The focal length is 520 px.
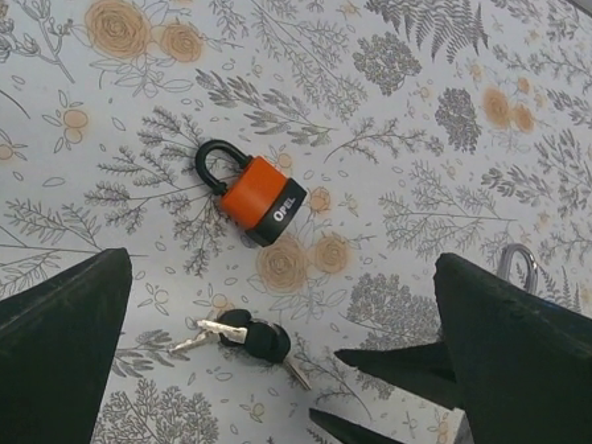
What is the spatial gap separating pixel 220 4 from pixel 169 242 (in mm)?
169

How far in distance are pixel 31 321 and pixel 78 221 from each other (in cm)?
20.4

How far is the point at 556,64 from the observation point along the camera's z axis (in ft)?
1.868

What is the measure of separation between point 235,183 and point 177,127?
0.168ft

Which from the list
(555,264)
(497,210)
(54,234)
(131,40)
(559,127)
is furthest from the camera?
(559,127)

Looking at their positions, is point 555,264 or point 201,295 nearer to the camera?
point 201,295

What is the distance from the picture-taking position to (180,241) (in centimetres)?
31.3

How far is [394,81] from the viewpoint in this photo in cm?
43.0

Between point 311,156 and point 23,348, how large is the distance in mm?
298

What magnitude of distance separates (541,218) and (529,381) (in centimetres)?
46.4

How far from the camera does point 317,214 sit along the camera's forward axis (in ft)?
1.214

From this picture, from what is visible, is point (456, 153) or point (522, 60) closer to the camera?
point (456, 153)

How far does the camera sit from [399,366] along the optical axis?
277mm

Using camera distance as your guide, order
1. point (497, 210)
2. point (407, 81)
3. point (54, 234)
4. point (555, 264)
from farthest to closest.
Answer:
point (555, 264)
point (497, 210)
point (407, 81)
point (54, 234)

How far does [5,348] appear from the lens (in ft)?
0.279

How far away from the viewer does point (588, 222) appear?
21.90 inches

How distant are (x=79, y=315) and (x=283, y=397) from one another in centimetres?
24.2

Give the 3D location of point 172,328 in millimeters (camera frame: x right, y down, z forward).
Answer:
(-72, 62, 304)

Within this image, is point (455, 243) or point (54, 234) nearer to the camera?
point (54, 234)

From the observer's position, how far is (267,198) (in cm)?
32.3

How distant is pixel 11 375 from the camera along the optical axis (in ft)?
0.285

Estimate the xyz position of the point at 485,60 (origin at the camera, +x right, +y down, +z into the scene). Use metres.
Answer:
(0.185, -0.158, 0.501)

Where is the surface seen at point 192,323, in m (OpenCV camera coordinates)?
(-0.062, 0.060, 0.311)
